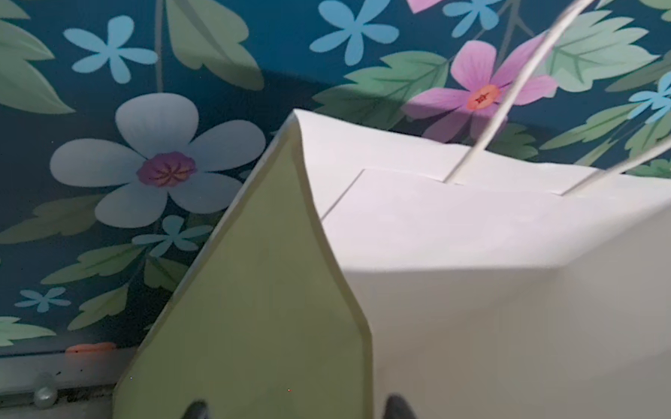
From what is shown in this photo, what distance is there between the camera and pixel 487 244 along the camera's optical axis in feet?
0.850

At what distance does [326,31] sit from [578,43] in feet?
0.393

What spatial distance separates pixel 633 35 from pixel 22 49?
24.8 cm

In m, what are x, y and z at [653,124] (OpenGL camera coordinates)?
(0.186, 0.049, -0.308)

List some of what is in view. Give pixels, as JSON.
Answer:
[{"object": "paper bag", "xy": [506, 307]}]

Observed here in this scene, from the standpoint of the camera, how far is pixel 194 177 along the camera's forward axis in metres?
0.228

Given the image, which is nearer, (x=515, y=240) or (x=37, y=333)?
(x=515, y=240)

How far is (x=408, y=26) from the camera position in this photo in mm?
186

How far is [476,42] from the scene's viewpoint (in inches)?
8.05

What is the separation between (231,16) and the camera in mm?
159

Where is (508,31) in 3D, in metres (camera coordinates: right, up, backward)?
(0.070, 0.068, -0.204)

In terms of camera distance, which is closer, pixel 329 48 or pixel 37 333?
pixel 329 48

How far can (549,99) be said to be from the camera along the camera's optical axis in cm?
25.6

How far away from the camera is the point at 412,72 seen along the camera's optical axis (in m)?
0.209

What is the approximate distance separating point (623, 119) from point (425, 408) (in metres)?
0.203

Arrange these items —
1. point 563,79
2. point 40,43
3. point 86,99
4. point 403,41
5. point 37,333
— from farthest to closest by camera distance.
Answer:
1. point 37,333
2. point 563,79
3. point 403,41
4. point 86,99
5. point 40,43

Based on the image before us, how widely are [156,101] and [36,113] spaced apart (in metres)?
0.042

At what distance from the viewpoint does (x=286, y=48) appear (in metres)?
0.178
